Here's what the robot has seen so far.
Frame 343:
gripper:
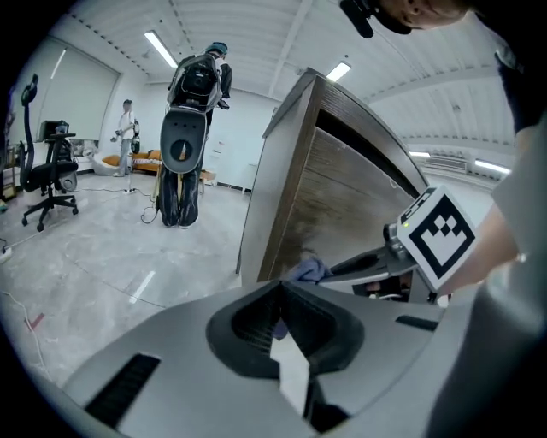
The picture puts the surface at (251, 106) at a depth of 109 inches.
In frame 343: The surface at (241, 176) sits 128 inches from the camera.
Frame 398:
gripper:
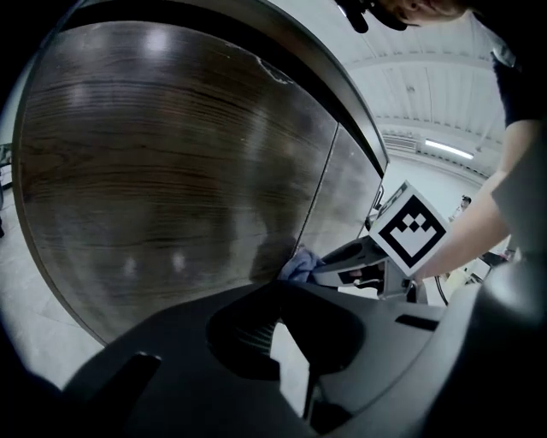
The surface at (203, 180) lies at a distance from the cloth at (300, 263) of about 7 inches.
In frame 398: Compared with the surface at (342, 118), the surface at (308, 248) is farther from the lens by 4 inches.
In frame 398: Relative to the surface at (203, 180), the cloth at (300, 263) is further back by 4 inches.
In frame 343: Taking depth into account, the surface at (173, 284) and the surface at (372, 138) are 35 inches apart.
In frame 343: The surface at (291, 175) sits 7 inches from the camera.
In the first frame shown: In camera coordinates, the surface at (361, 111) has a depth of 6 inches.
